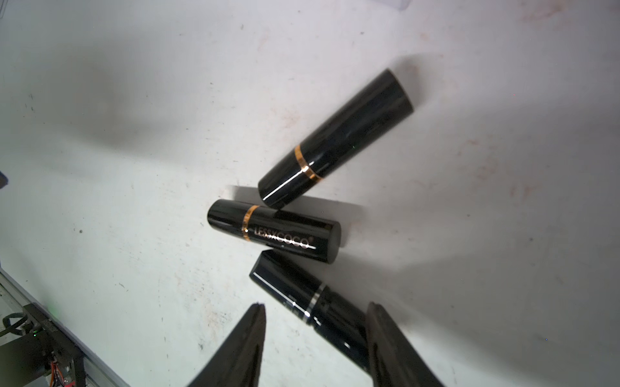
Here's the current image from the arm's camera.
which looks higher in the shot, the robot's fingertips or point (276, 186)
point (276, 186)
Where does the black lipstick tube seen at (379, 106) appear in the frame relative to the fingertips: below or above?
above
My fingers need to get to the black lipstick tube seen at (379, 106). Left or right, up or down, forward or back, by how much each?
right 2.5 centimetres, up 7.8 centimetres, forward 2.5 centimetres
